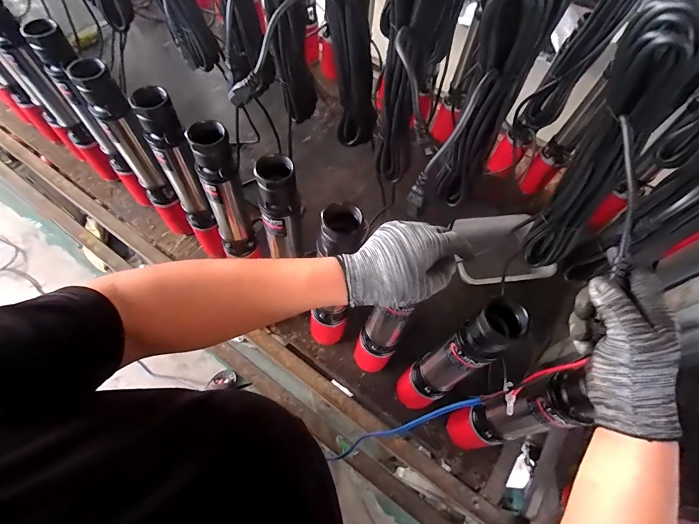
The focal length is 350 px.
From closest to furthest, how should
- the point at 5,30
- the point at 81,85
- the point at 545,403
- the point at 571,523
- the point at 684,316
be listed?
the point at 571,523
the point at 545,403
the point at 684,316
the point at 81,85
the point at 5,30

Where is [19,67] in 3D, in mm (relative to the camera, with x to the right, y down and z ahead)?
(-665, -392, 705)

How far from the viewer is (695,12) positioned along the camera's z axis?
0.837 feet

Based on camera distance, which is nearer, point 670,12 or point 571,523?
point 670,12

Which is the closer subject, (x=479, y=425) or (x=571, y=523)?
(x=571, y=523)

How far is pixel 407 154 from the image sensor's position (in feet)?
1.875

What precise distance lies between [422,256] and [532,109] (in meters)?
0.535

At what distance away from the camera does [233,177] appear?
56.8 centimetres

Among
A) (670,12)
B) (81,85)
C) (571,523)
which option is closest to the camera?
(670,12)

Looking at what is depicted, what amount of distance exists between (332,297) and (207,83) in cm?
109.4

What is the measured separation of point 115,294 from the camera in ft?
1.132

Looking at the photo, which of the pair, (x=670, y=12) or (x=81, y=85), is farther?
(x=81, y=85)

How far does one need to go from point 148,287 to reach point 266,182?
20.2cm

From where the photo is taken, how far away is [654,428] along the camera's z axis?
289mm

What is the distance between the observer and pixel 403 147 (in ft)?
1.850

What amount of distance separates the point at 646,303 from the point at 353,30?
0.454 metres

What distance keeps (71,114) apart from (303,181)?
22.61 inches

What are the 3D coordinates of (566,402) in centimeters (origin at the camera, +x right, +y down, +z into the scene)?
(25.7, 16.7, 41.6)

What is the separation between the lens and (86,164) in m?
1.010

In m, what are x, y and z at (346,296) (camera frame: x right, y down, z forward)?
(-0.004, 0.039, 0.396)

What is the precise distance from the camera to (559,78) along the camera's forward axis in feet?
2.106

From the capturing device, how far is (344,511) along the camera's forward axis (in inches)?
52.56

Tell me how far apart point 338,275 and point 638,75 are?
32.7 cm
